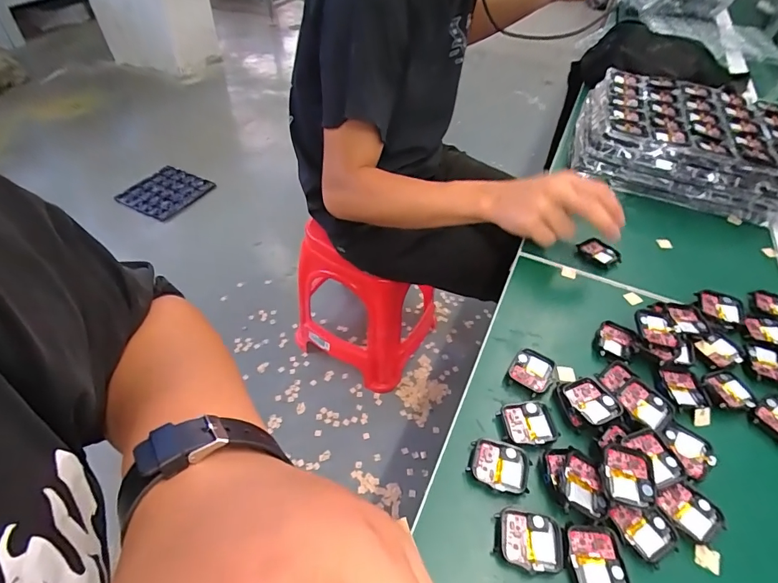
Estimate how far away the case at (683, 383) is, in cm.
39.1
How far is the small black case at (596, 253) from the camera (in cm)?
51.7
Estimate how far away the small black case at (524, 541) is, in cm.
30.4
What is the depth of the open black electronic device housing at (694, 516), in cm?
31.9
